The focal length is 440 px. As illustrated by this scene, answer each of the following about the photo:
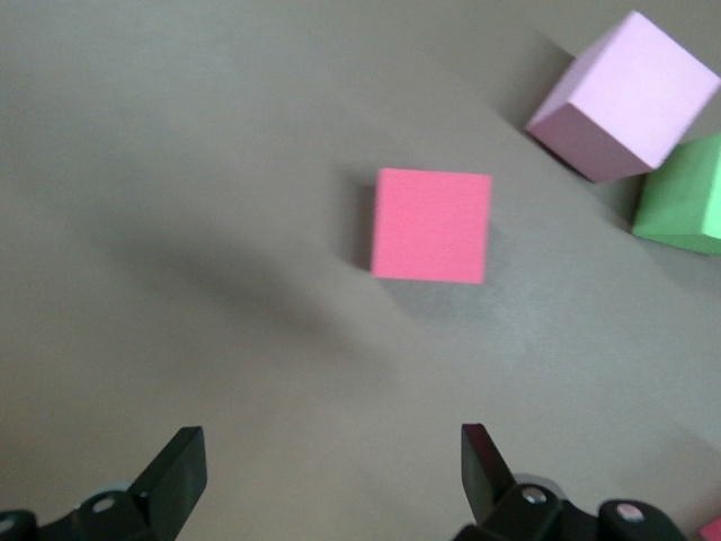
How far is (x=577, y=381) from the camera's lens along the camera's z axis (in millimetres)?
302

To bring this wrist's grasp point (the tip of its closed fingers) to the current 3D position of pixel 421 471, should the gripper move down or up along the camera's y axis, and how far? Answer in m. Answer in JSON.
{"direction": "down", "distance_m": 0.079}

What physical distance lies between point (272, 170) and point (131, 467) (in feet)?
0.743

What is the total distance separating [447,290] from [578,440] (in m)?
0.141

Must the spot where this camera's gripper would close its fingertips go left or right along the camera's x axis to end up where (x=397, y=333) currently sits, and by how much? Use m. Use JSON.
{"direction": "right", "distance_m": 0.034}

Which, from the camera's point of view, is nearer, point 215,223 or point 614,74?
point 614,74

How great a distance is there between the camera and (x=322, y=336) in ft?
0.978

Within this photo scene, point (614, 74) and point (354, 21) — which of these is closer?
point (614, 74)

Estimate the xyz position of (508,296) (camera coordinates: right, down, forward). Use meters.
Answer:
(0.100, 0.017, 0.299)

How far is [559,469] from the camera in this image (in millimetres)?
304

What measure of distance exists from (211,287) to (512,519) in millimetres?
246

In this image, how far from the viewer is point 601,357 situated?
0.301 metres

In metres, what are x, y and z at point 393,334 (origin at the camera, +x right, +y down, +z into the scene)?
(0.021, 0.042, 0.299)

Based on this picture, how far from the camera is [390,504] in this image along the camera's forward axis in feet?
0.996

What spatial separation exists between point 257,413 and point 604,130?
27.8 cm

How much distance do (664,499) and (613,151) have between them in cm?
24.7

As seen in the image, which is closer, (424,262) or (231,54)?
(424,262)

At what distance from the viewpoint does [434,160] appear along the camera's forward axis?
0.967 ft

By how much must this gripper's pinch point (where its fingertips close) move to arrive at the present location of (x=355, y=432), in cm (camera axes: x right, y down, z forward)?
(0.5, 5.1, 13.7)

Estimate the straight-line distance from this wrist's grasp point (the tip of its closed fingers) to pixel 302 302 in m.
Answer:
0.142

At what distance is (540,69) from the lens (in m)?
0.293

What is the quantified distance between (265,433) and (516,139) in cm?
26.5

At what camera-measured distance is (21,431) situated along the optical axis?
0.974 ft

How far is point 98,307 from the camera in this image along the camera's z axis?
294 millimetres

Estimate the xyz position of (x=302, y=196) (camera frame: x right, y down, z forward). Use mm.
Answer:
(-41, -51, 294)
